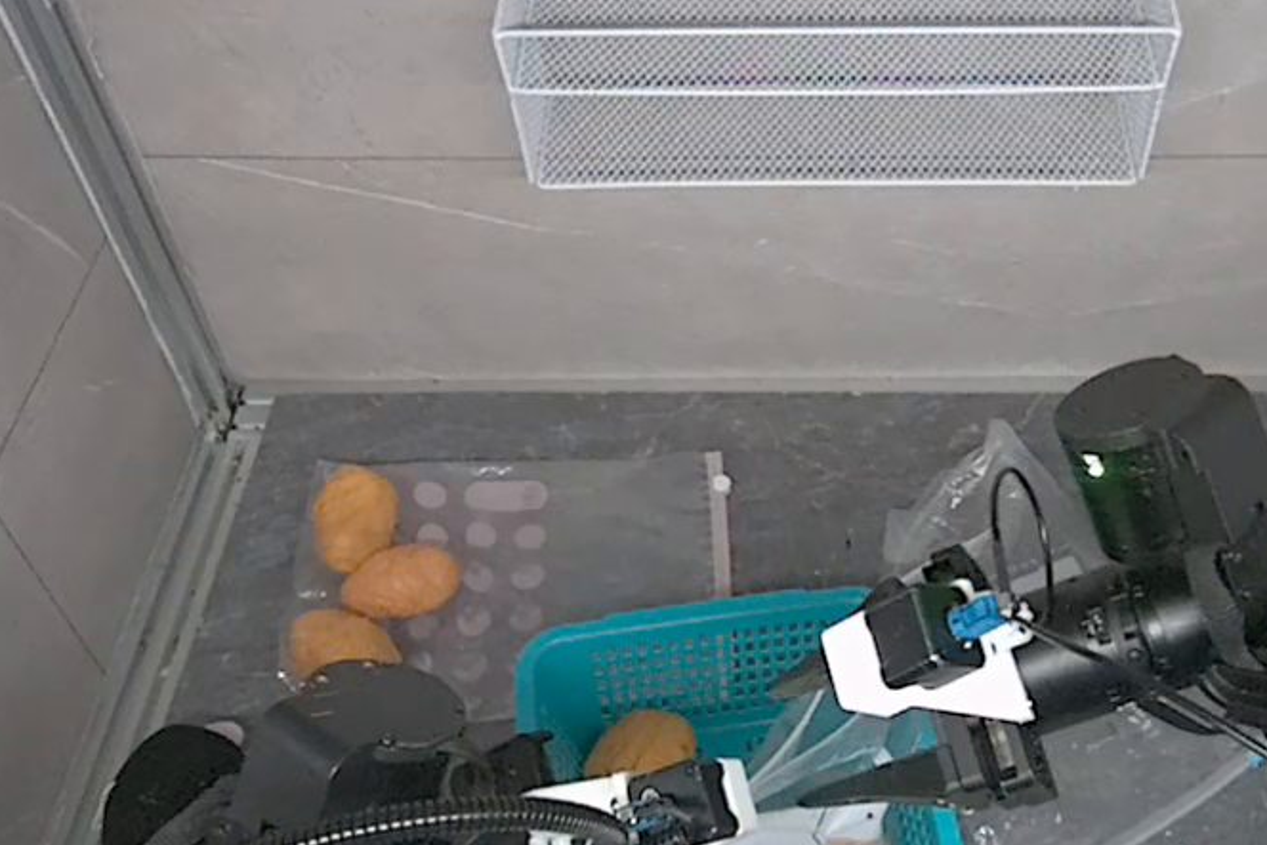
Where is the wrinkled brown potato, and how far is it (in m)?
(357, 506), 1.085 m
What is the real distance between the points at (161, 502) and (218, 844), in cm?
84.5
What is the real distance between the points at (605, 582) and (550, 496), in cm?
9.8
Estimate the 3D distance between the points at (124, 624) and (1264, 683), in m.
0.980
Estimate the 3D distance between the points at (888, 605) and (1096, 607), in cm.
8.2
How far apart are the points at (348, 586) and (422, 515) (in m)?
0.093
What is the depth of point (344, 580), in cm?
106.1
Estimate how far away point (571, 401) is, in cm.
123.3
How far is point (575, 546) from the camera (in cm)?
112.9
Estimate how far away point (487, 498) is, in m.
1.146
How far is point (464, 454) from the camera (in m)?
1.193
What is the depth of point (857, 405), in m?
1.232
